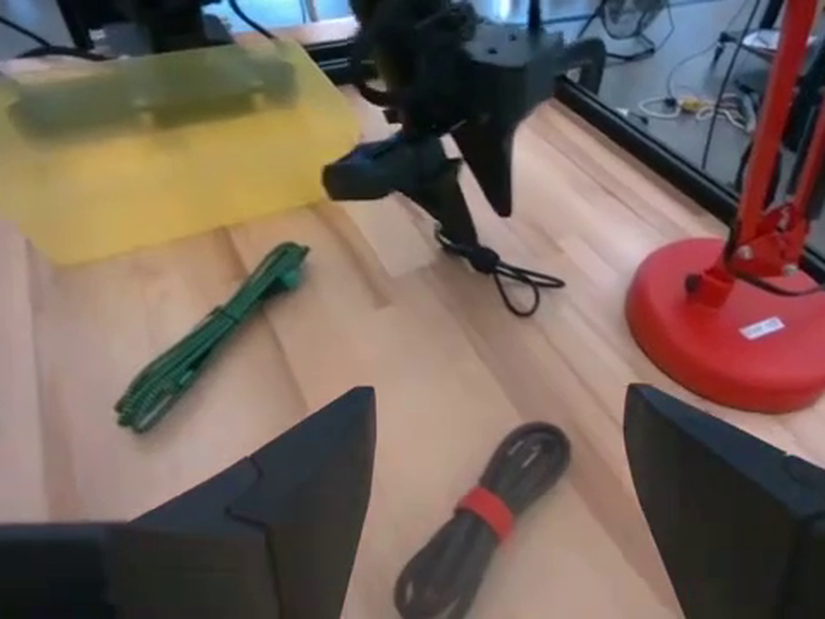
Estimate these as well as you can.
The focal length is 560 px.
Prompt: tcp to the red strap at [482, 501] along the approach axis, how far
Response: 5.0 inches

Prompt: How far is the red lamp from me, looking through this camera?
Response: 14.4 inches

Prompt: is the red lamp on the gripper's right side
Response: yes

Prompt: I'd like to know the vertical offset, gripper frame, from my fingers' line to the red strap at [482, 501].
Response: 4.9 inches down

